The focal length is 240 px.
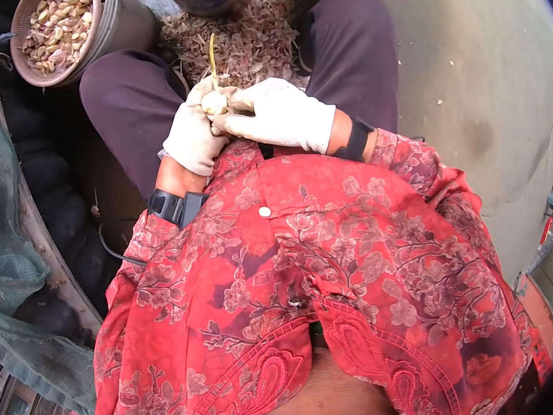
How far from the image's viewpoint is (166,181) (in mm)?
276

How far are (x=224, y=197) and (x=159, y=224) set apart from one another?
4.32 inches

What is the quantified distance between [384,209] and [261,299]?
13.8 centimetres

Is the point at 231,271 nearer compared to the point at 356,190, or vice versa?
the point at 231,271

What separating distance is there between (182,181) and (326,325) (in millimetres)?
242

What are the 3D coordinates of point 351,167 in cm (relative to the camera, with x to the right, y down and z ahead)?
(7.6, -3.8, 23.0)

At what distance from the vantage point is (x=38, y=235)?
0.27 meters

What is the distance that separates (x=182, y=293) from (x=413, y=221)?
0.717 ft

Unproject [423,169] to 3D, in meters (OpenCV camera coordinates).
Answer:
(0.174, -0.039, 0.238)

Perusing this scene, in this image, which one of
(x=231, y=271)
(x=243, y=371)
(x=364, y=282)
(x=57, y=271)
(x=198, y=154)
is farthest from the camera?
(x=57, y=271)

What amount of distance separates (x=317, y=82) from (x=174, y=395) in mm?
417

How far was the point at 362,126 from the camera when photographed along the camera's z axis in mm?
240

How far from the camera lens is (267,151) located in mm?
311

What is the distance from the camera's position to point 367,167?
0.23 meters

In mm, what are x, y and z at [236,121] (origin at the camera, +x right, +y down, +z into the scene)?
(-44, -99, 261)

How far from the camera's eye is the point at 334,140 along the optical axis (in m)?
0.25

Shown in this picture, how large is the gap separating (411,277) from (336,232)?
0.08 metres

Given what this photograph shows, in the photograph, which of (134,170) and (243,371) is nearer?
(243,371)

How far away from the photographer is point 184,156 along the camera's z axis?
0.27 m

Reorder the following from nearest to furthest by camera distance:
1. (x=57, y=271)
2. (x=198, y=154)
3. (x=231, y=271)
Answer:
1. (x=231, y=271)
2. (x=198, y=154)
3. (x=57, y=271)

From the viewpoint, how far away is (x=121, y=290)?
22.3 centimetres

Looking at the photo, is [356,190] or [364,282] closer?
[364,282]

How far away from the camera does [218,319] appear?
0.536 ft
